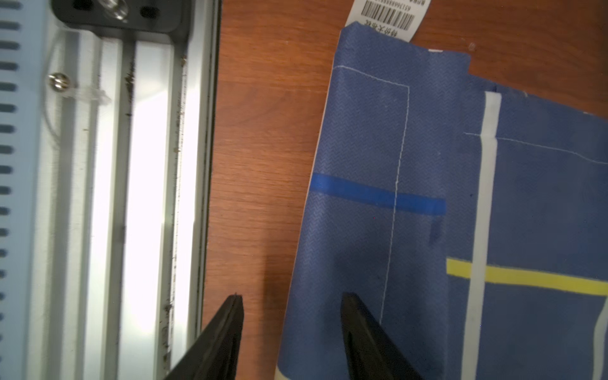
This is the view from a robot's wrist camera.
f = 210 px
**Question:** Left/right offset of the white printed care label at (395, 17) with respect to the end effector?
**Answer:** 2.3 inches to the right

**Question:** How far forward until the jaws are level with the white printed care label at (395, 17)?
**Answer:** 3.8 inches

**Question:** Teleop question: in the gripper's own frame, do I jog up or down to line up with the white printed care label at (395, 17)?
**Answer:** up

